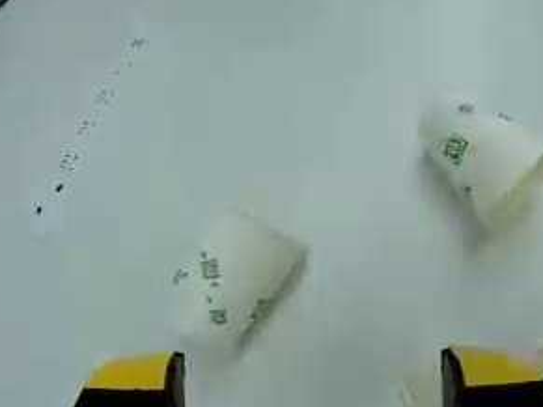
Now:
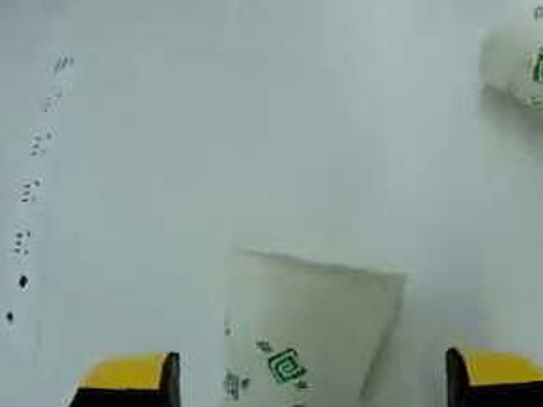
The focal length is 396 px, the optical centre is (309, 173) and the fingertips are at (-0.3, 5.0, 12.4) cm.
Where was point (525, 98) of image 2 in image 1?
[443, 167]
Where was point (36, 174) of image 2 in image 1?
[94, 117]
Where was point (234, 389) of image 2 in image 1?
[177, 278]
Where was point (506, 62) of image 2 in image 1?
[431, 138]
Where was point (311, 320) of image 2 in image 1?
[235, 248]
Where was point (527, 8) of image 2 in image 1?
[454, 102]
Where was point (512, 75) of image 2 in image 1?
[433, 148]
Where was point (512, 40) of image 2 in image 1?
[436, 122]
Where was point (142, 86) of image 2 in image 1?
[193, 80]
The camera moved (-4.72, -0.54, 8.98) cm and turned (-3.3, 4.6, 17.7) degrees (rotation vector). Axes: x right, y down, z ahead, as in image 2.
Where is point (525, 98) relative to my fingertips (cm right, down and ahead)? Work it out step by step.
Same point in image 1: (443, 167)
Lens distortion: too large to triangulate
Depth ≈ 17.7 cm
Right of the camera ≈ 11.0 cm
Down from the camera ≈ -3.8 cm
Offset = (right, down, depth) - fingertips = (11.0, -3.8, 17.7) - (-0.3, 5.0, 12.4) = (11.3, -8.8, 5.3) cm
Is that point where the fingertips would close? no
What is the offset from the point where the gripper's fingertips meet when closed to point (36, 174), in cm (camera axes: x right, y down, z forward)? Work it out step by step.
Same point in image 1: (94, 117)
Lens distortion: too large to triangulate
Depth ≈ 27.0 cm
Right of the camera ≈ -22.5 cm
Down from the camera ≈ 0.1 cm
Offset = (right, down, depth) - fingertips = (-22.5, 0.1, 27.0) - (-0.3, 5.0, 12.4) = (-22.2, -4.9, 14.6) cm
Is that point where the fingertips would close? no
